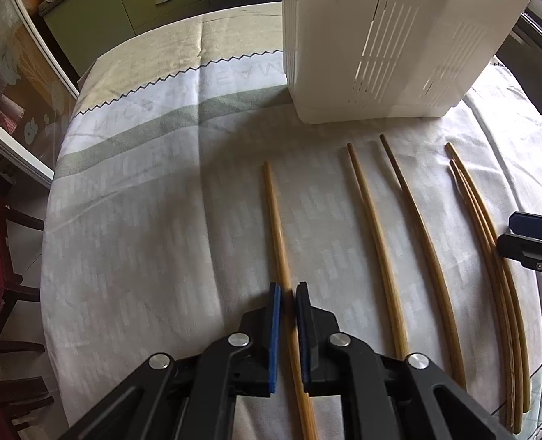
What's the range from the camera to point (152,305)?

127 mm

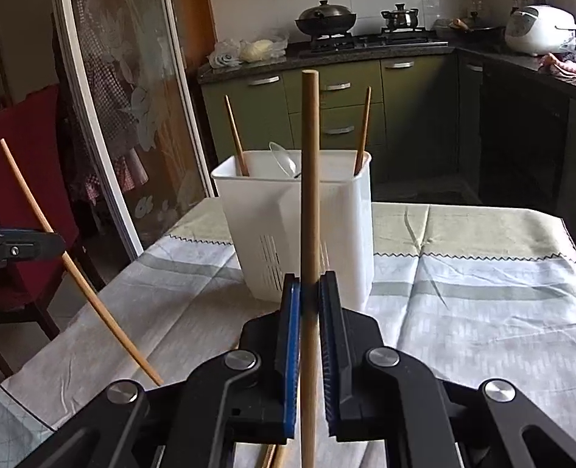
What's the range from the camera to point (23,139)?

891 mm

